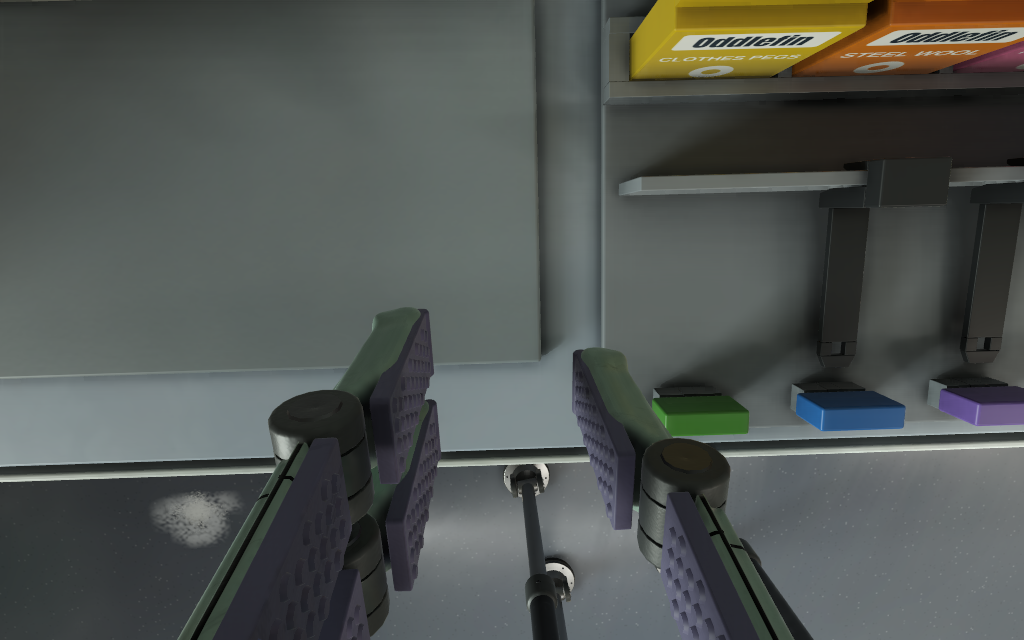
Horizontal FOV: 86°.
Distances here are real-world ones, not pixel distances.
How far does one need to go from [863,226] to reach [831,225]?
1.5 centimetres

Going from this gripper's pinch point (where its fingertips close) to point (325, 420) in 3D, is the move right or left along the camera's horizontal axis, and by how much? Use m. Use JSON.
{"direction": "left", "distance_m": 0.028}

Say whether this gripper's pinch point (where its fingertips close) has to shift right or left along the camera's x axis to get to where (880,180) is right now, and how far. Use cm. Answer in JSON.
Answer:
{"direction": "right", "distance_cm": 15.0}

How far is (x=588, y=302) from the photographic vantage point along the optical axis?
0.29 meters

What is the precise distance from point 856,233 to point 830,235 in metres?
0.01

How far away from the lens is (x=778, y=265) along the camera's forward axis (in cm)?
28.1

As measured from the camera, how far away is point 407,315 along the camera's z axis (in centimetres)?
13.1

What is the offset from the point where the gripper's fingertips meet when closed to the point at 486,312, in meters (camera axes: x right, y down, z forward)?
(-0.012, -0.027, 0.150)

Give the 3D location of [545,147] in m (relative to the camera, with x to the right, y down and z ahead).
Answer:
(0.017, -0.086, 0.274)

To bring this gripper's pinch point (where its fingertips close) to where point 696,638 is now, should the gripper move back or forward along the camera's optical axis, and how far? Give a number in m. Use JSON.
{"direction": "back", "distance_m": 0.055}

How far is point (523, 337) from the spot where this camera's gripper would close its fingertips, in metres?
0.15

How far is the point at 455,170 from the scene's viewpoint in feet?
0.88

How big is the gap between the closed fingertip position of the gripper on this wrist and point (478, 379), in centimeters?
16.5

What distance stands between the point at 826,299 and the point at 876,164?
71mm

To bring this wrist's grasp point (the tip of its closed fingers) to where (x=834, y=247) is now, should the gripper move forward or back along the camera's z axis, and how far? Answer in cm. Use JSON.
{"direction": "forward", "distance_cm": 13.5}

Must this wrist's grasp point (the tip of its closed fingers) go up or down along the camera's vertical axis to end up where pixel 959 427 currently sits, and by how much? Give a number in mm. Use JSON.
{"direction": "down", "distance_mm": 36}

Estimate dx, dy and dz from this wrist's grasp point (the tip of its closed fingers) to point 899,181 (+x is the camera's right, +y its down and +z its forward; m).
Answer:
(0.158, -0.079, 0.090)

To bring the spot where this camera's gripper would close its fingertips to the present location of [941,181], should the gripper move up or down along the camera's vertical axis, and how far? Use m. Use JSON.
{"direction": "up", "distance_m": 0.079}

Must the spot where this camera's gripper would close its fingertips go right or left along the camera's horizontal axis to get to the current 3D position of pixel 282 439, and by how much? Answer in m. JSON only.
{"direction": "left", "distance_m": 0.034}

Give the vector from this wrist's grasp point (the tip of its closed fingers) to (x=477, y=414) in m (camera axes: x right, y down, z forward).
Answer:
(-0.017, 0.028, 0.167)
